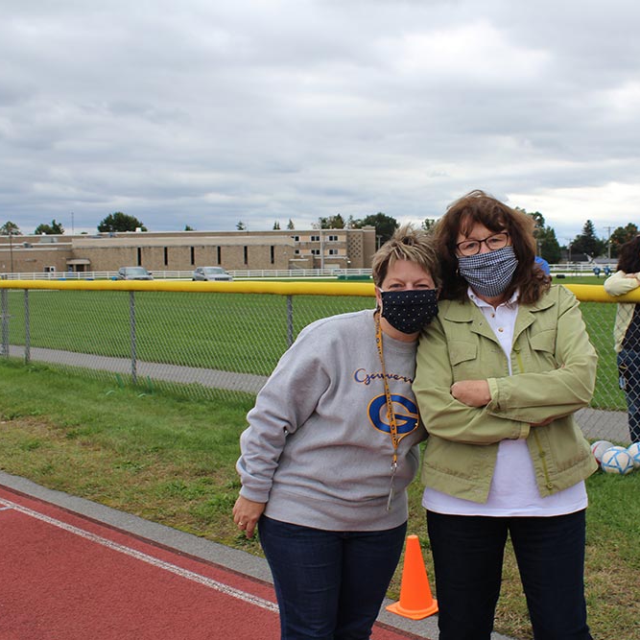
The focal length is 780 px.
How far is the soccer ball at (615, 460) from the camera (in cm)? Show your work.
Edges: (599, 462), (634, 462)
Real size ~ 25.9 cm
Size in pixels = 634 - 599 = 35 px
Distance from the camera = focal length * real size / size in pixels = 780 * 25.9 / 35 = 577.2 cm
